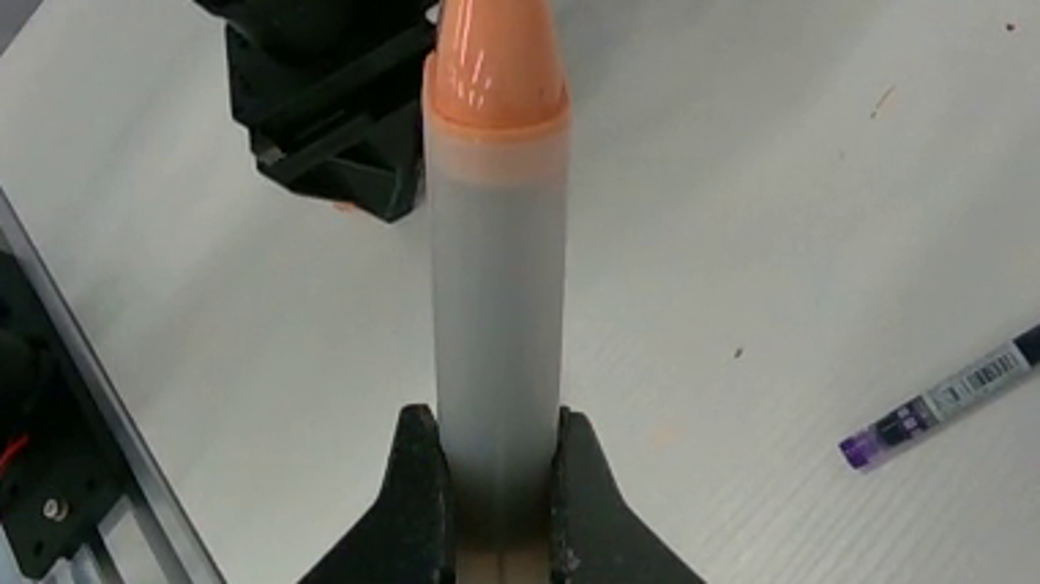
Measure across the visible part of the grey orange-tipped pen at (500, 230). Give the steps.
Real span ≈ 1.3 cm
Opposite edges: (435, 230), (563, 230)
Span in the image = 563 − 435 = 128 px
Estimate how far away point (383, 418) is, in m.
0.422
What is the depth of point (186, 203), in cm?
53.4
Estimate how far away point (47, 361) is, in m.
0.528
